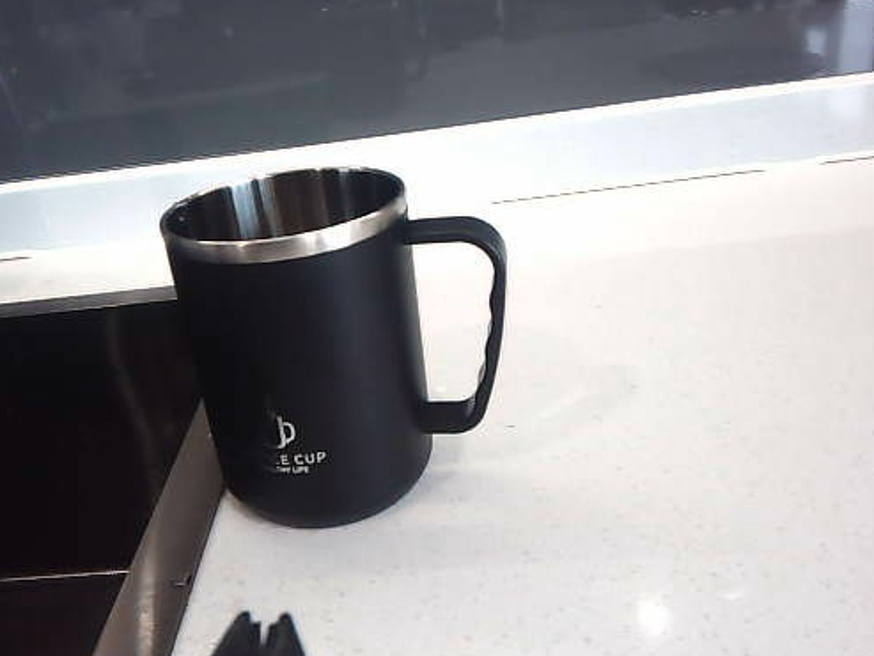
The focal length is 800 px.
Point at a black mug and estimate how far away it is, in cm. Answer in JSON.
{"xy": [307, 364], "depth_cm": 25.2}
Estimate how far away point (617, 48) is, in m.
0.57
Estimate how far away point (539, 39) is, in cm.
57.1
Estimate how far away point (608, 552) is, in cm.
25.7
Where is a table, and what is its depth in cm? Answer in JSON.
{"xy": [688, 497], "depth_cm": 27.5}
